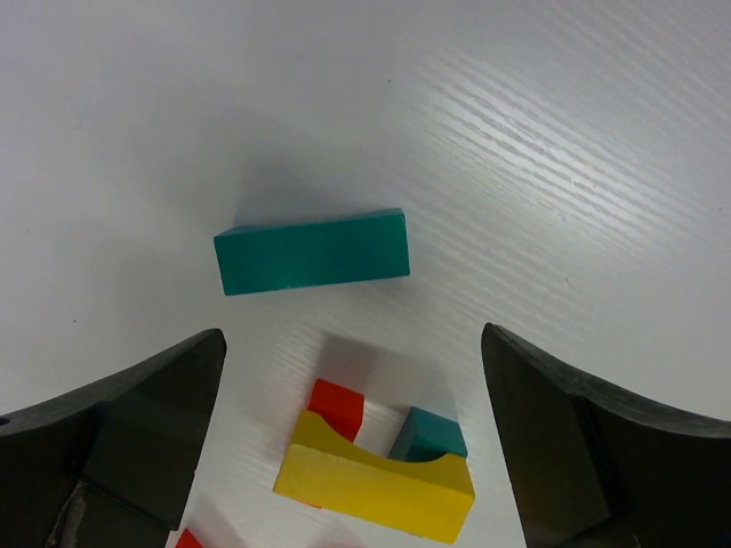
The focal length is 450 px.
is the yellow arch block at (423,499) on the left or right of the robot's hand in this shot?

right

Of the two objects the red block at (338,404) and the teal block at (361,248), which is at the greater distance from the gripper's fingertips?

red block

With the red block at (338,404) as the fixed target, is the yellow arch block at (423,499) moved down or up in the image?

up

